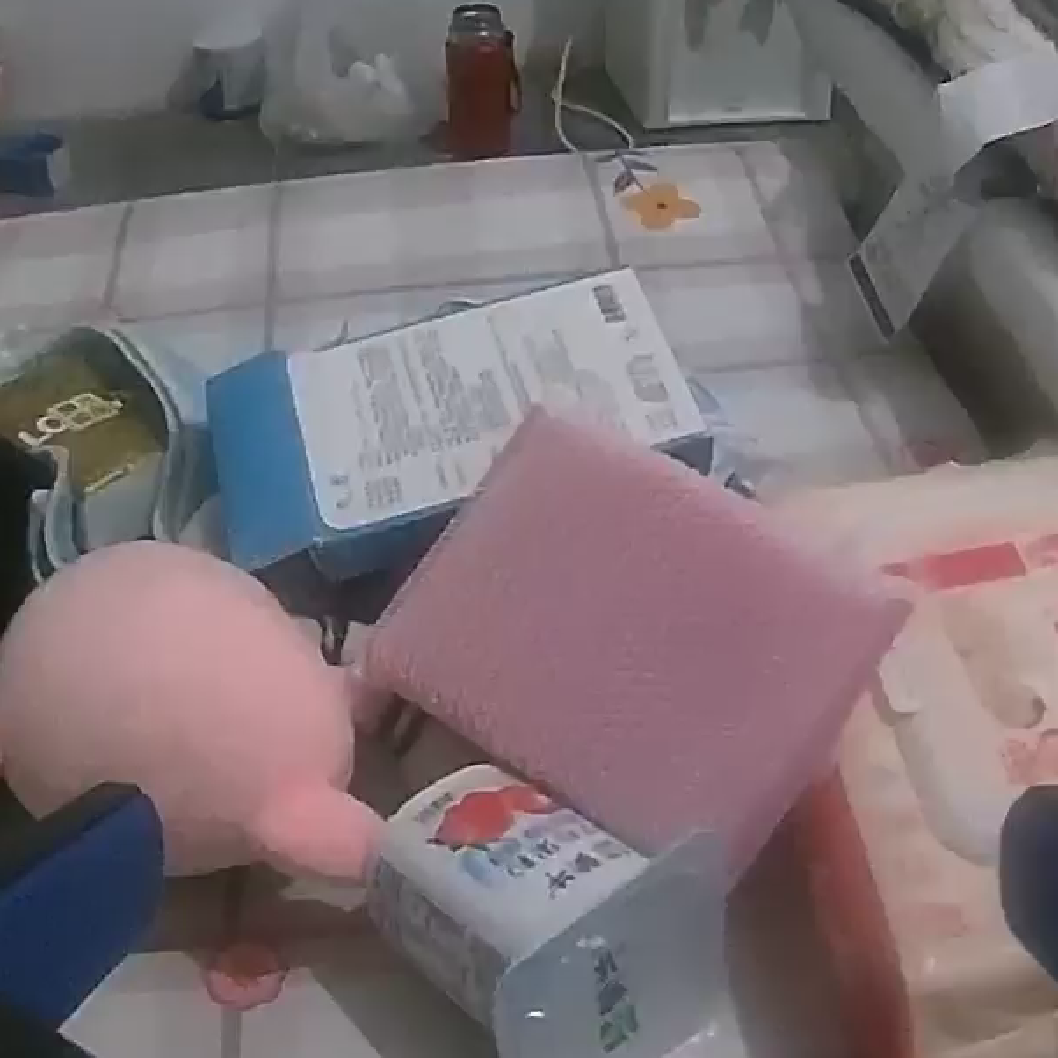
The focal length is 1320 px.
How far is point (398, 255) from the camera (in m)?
0.58
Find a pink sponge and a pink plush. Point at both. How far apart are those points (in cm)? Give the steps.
Pink sponge: at (612, 617), depth ≈ 31.6 cm
Pink plush: at (153, 665), depth ≈ 29.8 cm
Difference in the image plane ≈ 10.9 cm
Depth difference = 31.6 - 29.8 = 1.8 cm
Total distance = sqrt(difference in the image plane^2 + depth difference^2) = sqrt(10.9^2 + 1.8^2) = 11.0 cm
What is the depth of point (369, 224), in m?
0.60
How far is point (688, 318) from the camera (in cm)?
54.2
